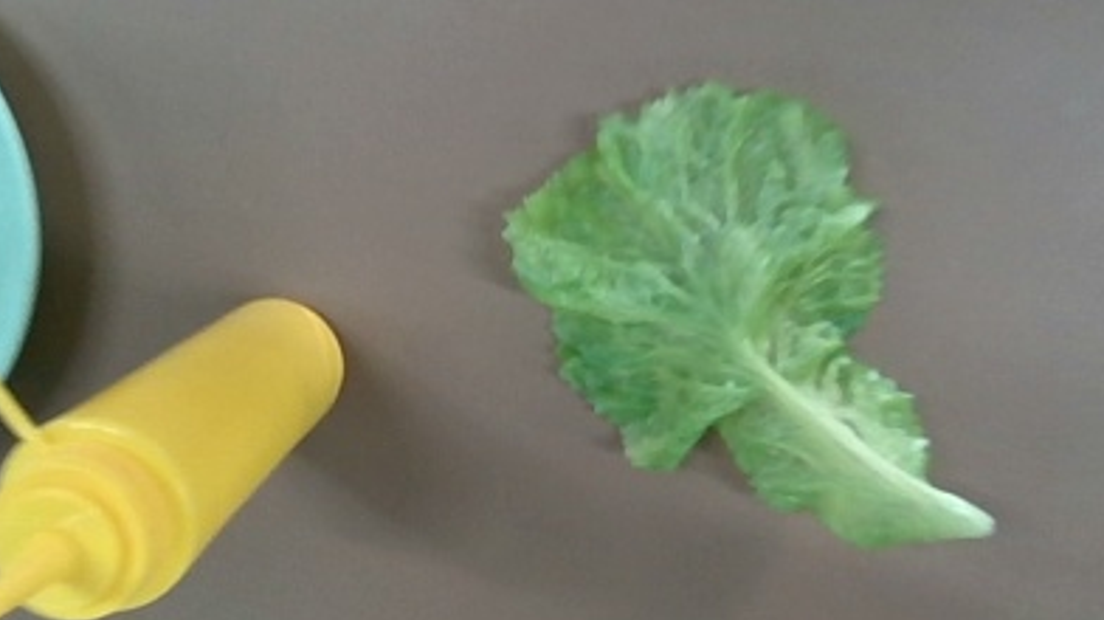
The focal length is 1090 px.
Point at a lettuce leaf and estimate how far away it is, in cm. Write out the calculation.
Location: (699, 255)
Edge pixels: (644, 109), (796, 509)
Size in the image = √((796 - 644)² + (509 - 109)²) = 428 px
Real size ≈ 14.0 cm
Depth = focal length × real size / size in the image = 1090 × 14.0 / 428 = 35.7 cm
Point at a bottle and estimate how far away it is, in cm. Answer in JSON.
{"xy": [119, 491], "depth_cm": 23.4}
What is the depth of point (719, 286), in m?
0.34
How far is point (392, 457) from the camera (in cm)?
38.5
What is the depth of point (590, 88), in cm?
35.7
